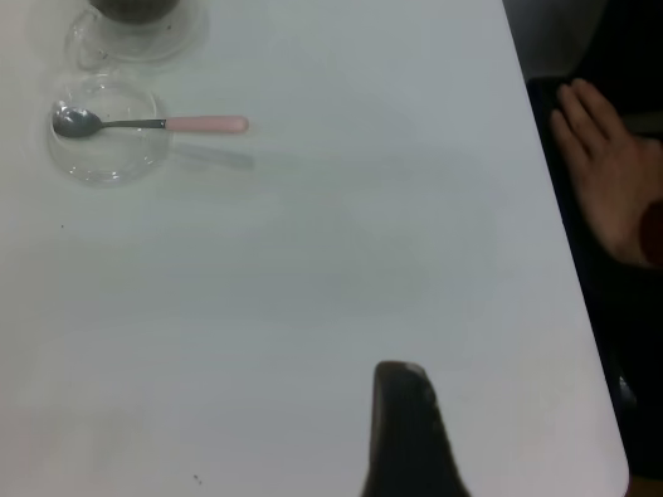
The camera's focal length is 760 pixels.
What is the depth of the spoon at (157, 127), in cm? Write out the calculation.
Actual span ≈ 13.5 cm
Opposite edges: (52, 121), (242, 132)
Span in the image = √((242 − 52)² + (132 − 121)²) = 190 px
Depth = focal length × actual span / span in the image = 760 × 13.5 / 190 = 54.0 cm
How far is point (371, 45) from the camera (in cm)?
59.0
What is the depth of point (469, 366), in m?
0.474
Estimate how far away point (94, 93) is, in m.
0.554
